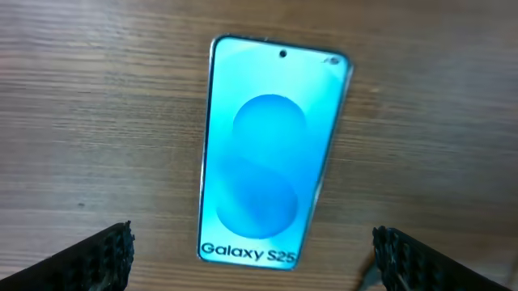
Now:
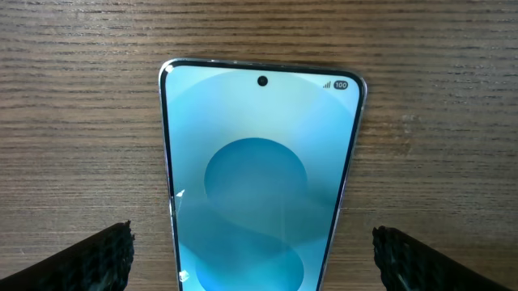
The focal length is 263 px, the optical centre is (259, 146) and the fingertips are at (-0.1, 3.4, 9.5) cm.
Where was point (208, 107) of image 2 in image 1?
[244, 69]
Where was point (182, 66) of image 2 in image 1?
[229, 39]
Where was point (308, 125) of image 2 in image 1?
[311, 88]
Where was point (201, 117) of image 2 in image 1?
[238, 77]
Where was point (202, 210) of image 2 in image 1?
[228, 150]
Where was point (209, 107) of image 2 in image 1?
[244, 69]
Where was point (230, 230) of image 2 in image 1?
[246, 167]
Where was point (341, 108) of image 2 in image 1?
[334, 78]
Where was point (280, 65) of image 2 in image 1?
[296, 43]
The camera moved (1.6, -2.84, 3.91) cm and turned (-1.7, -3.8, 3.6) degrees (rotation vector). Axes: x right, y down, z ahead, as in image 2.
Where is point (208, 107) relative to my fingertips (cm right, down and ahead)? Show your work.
Match in image 1: (244, 69)
Lens distortion: small
Without the rotation = (244, 69) rotated by (1.7, 3.8, -3.6) degrees = (256, 61)
Shift in x = 256 - 208 = 48 px
Pixels from centre = 256 - 259 = -3 px
Depth = (focal length × move right - pixels from centre × move ahead) / shift = (263 × 1.6 - (-3) × 3.91) / 48 = (420.8 - (-11.73)) / 48 = 432.53 / 48 = 9.0 cm
Right of the camera = (x - centre x) × depth / focal length = (208 - 259) × 9.0 / 263 = -1.7 cm
Down from the camera = (y - centre y) × depth / focal length = (107 - 146) × 9.0 / 263 = -1.3 cm
Offset = (right, down, depth) - fingertips = (-1.7, -1.3, 9.0) - (-0.1, 3.4, 9.5) = (-1.6, -4.7, -0.5) cm
Between the fingers? no
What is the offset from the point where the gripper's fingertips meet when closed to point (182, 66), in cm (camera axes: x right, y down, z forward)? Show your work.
Match in image 1: (229, 39)
Lens distortion: small
Without the rotation = (229, 39) rotated by (1.7, 3.8, -3.6) degrees = (239, 32)
Shift in x = 239 - 182 = 57 px
Pixels from centre = 239 - 259 = -20 px
Depth = (focal length × move right - pixels from centre × move ahead) / shift = (263 × 1.6 - (-20) × 3.91) / 57 = (420.8 - (-78.2)) / 57 = 499 / 57 = 8.8 cm
Right of the camera = (x - centre x) × depth / focal length = (182 - 259) × 8.8 / 263 = -2.6 cm
Down from the camera = (y - centre y) × depth / focal length = (66 - 146) × 8.8 / 263 = -2.7 cm
Offset = (right, down, depth) - fingertips = (-2.6, -2.7, 8.8) - (-0.1, 3.4, 9.5) = (-2.5, -6.1, -0.7) cm
Between the fingers? no
